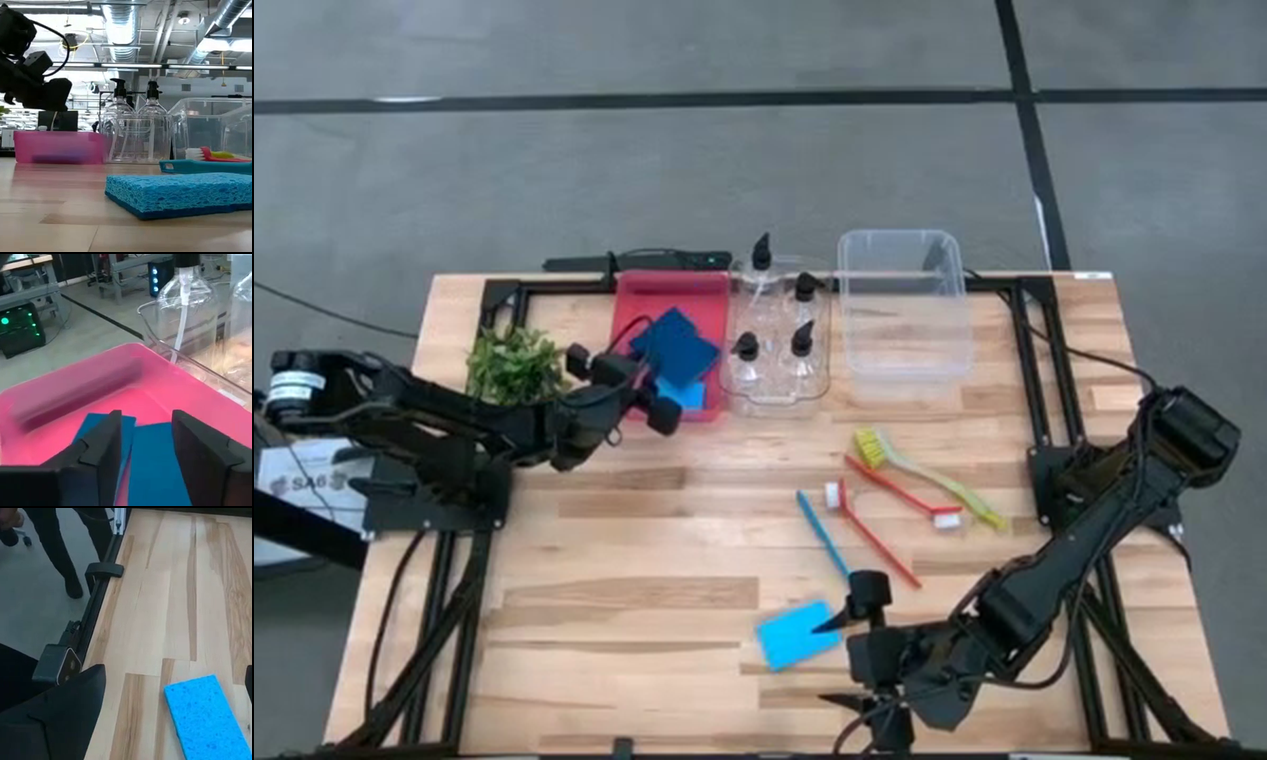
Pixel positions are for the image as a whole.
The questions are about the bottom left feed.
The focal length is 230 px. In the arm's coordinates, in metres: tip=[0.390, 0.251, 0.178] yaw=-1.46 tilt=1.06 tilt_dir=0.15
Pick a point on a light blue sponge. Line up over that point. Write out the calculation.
Light blue sponge: pixel (206, 717)
Going straight down, the gripper lands at: (173, 754)
Gap right in the picture ≈ 0.037 m
Gap up in the picture ≈ 0.034 m
Picture right, in the arm's axes = (cos(yaw), sin(yaw)) = (cos(-1.46), sin(-1.46)) = (0.111, -0.994)
Picture up, in the arm's axes = (-sin(yaw), cos(yaw)) = (0.994, 0.111)
Move = gap right · picture right + gap up · picture up = 0.037 · (0.111, -0.994) + 0.034 · (0.994, 0.111) = (0.038, -0.033) m
Target = tip + move = (0.390, 0.251) + (0.038, -0.033) = (0.428, 0.218) m
Distance to move = √(0.038² + (-0.033)²) = 0.050 m
Lined up before moving (within 0.02 m)? 0.050 ≥ 0.02, so no
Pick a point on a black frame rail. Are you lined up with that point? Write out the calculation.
Black frame rail: pixel (82, 623)
Going straight down, the gripper lands at: (173, 754)
Gap right in the picture ≈ -0.125 m
Gap up in the picture ≈ 0.170 m
Picture right, in the arm's axes = (cos(yaw), sin(yaw)) = (cos(-1.46), sin(-1.46)) = (0.111, -0.994)
Picture up, in the arm's axes = (-sin(yaw), cos(yaw)) = (0.994, 0.111)
Move = gap right · picture right + gap up · picture up = -0.125 · (0.111, -0.994) + 0.170 · (0.994, 0.111) = (0.155, 0.143) m
Target = tip + move = (0.390, 0.251) + (0.155, 0.143) = (0.545, 0.394) m
Distance to move = √(0.155² + 0.143²) = 0.211 m
Lined up (within 0.02 m)? 0.211 ≥ 0.02, so no
